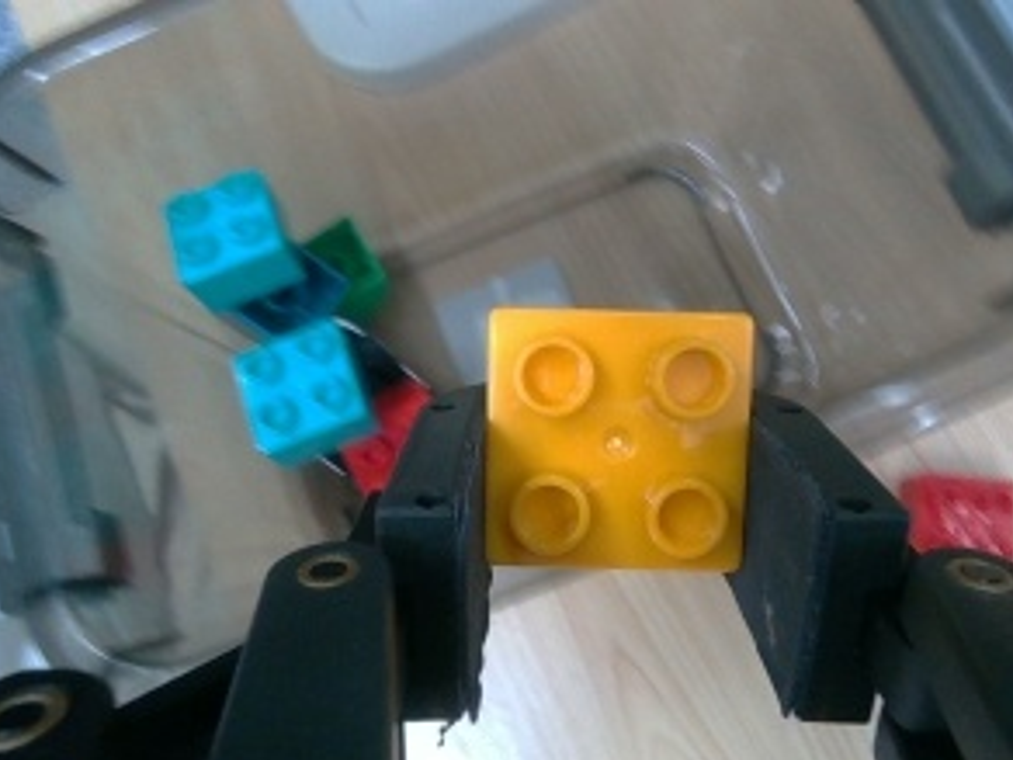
The depth of the teal brick at pixel (234, 251) relative to the yellow brick at pixel (619, 386), from the camera's perspective: farther.
In the photo, the teal brick at pixel (234, 251) appears, relative to the yellow brick at pixel (619, 386), more to the left.
For the yellow brick at pixel (619, 386) versus the teal brick at pixel (234, 251) in the camera frame, the vertical direction is down.
